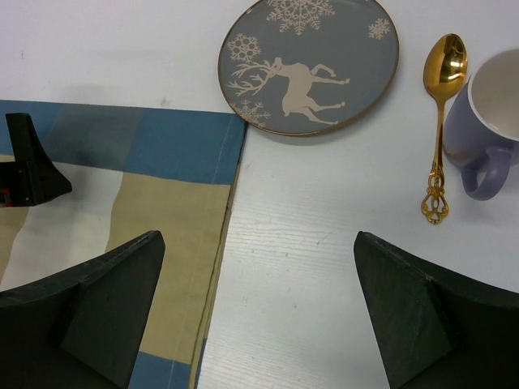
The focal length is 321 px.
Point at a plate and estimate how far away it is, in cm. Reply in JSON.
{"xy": [308, 65], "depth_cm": 38.4}
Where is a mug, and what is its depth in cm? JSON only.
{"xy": [494, 113], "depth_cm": 28.2}
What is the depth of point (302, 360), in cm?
30.7
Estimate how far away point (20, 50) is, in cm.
51.7
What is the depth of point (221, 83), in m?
0.390
